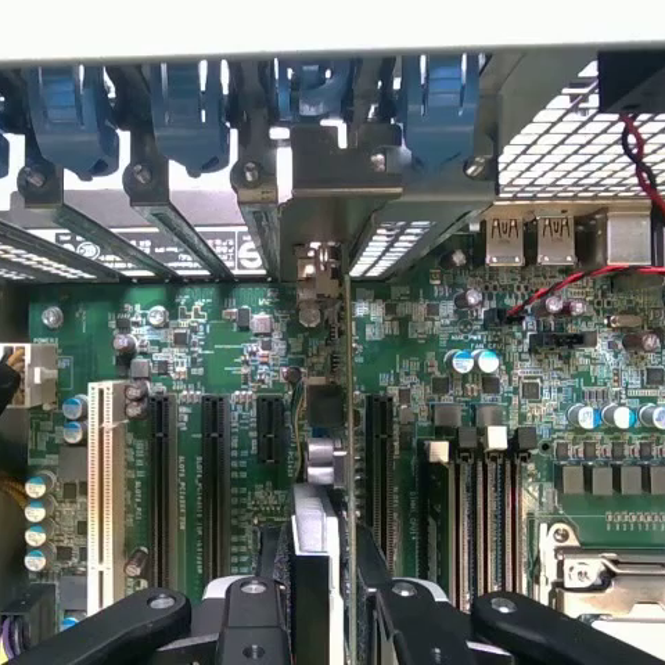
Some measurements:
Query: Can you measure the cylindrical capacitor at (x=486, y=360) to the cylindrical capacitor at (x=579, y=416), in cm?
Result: 3.9
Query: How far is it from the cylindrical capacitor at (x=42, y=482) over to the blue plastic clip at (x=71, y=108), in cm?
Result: 16.0
